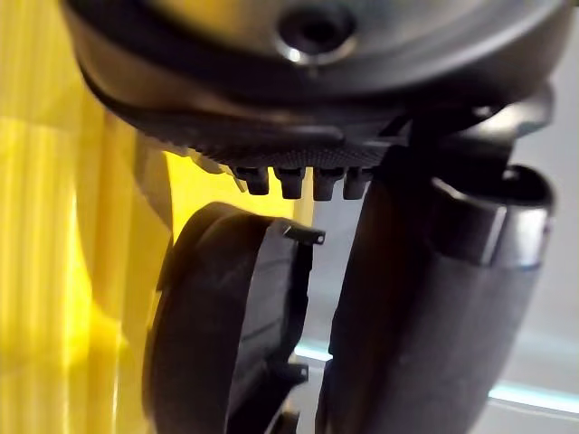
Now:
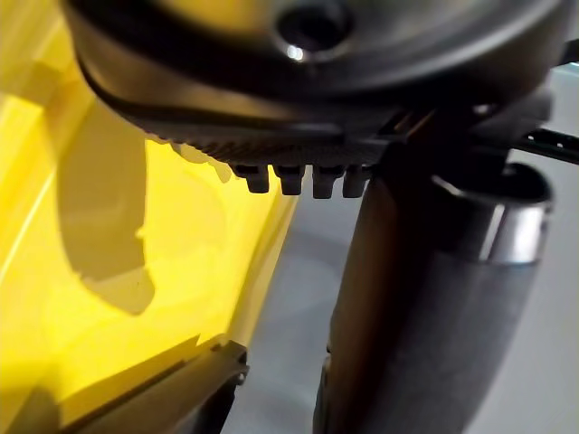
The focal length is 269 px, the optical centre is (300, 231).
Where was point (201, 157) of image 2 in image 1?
hidden
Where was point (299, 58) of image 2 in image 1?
moved
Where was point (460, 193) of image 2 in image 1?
on the gripper
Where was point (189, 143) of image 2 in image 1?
on the gripper
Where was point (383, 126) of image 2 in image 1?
on the gripper
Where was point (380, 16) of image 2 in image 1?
on the gripper
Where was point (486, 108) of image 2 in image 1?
on the gripper
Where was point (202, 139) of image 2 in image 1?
on the gripper
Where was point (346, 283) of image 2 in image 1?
on the gripper
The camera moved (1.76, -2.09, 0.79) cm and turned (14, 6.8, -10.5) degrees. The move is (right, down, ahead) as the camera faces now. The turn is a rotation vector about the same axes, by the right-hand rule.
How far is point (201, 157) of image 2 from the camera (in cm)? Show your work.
Same point in image 1: hidden, so can't triangulate
Depth by eye ≈ 15.2 cm
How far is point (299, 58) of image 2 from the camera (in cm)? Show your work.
Same point in image 1: it moved, so can't triangulate
Depth by eye ≈ 4.2 cm
